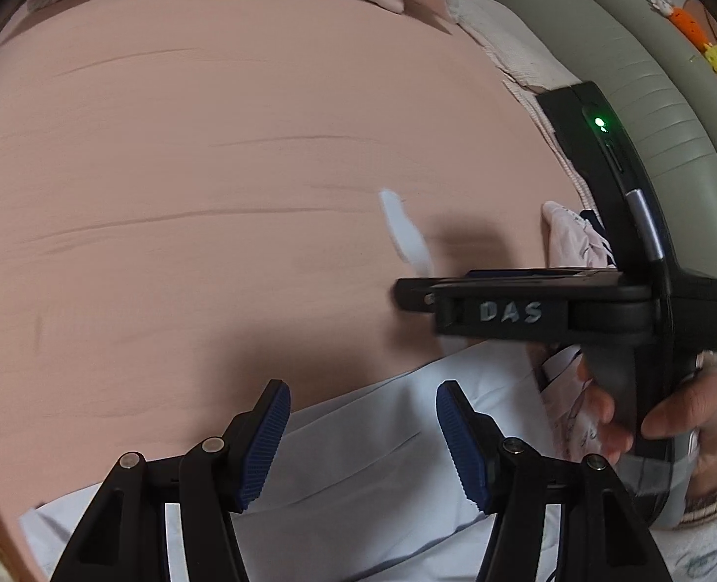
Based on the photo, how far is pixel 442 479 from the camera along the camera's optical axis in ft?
0.461

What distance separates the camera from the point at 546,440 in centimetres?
18.1

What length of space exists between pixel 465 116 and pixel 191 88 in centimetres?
24.6

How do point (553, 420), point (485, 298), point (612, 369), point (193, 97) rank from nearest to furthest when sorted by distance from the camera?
point (612, 369)
point (485, 298)
point (193, 97)
point (553, 420)

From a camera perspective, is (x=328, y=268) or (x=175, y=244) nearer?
(x=175, y=244)

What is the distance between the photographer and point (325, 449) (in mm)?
123

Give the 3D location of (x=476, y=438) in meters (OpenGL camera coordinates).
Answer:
(0.034, -0.042, -0.073)

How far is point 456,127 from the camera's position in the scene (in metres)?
0.237

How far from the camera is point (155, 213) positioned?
0.390 ft

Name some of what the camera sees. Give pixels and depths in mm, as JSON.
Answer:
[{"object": "white garment", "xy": [366, 462], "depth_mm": 128}]

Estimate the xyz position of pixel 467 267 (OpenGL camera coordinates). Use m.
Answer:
(0.071, 0.016, -0.187)

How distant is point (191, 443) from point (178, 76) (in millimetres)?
226

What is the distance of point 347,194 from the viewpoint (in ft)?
0.540

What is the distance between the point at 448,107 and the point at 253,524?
344mm

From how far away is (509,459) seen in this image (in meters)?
0.062

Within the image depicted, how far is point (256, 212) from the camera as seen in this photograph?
0.140m

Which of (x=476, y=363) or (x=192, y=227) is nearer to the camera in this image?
(x=192, y=227)

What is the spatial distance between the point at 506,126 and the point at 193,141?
0.329 metres
